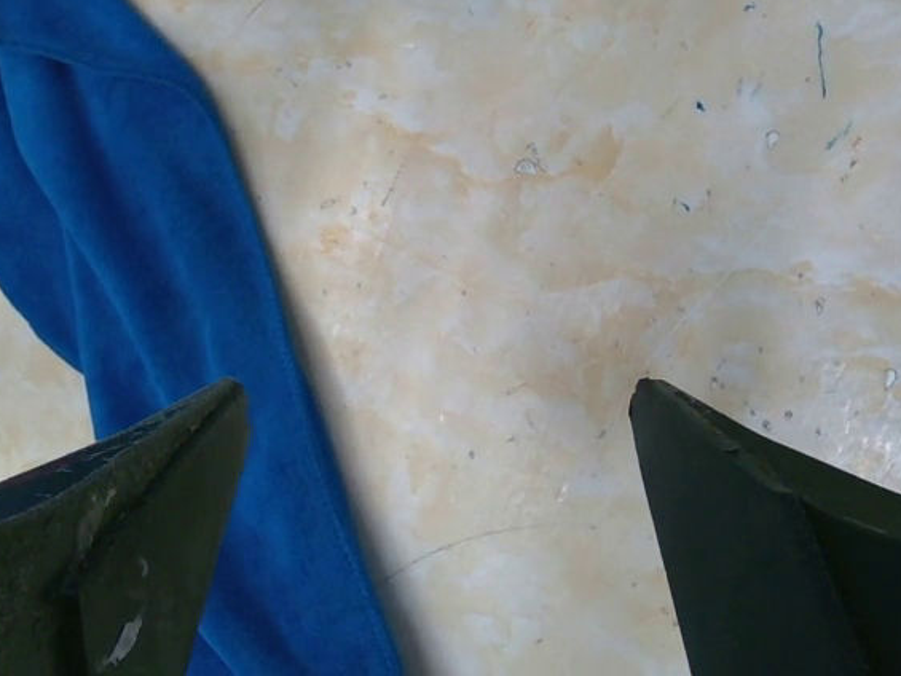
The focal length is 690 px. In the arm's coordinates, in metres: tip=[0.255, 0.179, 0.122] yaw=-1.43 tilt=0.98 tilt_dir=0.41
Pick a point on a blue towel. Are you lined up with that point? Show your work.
Blue towel: at (78, 125)
Going straight down, the gripper lands at: (557, 373)
Gap right in the picture: about -0.220 m
Gap up in the picture: about 0.110 m
Picture right, in the arm's axes = (cos(yaw), sin(yaw)) = (cos(-1.43), sin(-1.43)) = (0.140, -0.990)
Picture up, in the arm's axes = (-sin(yaw), cos(yaw)) = (0.990, 0.140)
Move = gap right * picture right + gap up * picture up = -0.220 * (0.140, -0.990) + 0.110 * (0.990, 0.140) = (0.078, 0.233) m
New position = tip + move = (0.255, 0.179) + (0.078, 0.233) = (0.333, 0.412) m
Distance to move = sqrt(0.078^2 + 0.233^2) = 0.246 m
Lined up (within 0.02 m)? 0.246 >= 0.02, so no
